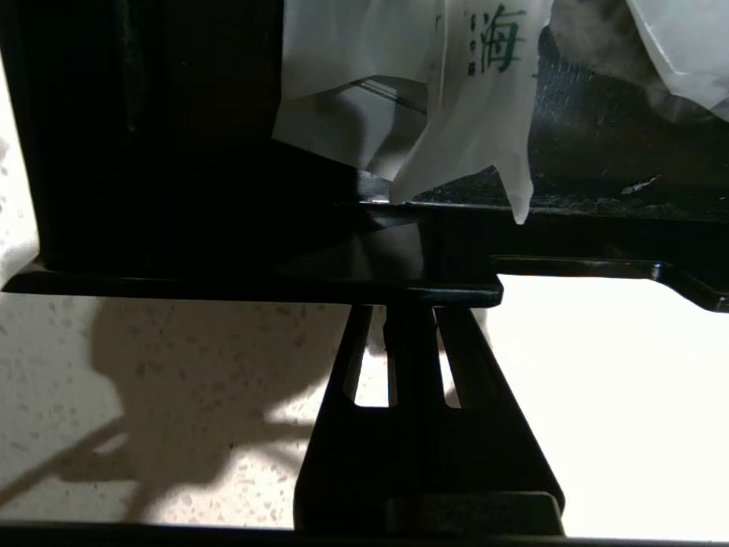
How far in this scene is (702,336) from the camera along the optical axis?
178 mm

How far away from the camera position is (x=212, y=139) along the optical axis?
4.93 inches

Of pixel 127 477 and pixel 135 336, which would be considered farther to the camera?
pixel 127 477

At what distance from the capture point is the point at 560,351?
0.172m

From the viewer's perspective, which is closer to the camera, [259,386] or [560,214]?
[560,214]

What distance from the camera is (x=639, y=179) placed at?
138mm

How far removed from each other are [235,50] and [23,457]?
0.491 feet

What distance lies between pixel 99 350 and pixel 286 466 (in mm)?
76

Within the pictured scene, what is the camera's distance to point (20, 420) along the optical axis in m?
0.157

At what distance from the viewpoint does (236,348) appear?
0.511ft

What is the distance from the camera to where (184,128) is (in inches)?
4.84

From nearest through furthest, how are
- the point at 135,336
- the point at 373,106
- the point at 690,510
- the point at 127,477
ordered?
the point at 373,106 < the point at 135,336 < the point at 127,477 < the point at 690,510

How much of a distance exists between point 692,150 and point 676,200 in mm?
14

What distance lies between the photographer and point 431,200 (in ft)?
0.441

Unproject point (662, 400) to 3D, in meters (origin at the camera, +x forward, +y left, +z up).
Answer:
(0.187, -0.115, -0.049)

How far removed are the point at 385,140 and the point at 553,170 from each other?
48 millimetres

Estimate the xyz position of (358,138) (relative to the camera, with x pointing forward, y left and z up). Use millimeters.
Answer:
(127, 2, 35)

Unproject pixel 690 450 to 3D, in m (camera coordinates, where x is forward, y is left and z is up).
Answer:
(0.199, -0.134, -0.073)

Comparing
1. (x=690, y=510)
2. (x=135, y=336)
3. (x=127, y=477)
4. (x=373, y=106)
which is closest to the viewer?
(x=373, y=106)

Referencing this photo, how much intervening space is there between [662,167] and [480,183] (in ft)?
0.173

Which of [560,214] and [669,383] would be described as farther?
[669,383]

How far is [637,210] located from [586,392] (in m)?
0.074

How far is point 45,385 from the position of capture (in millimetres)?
153
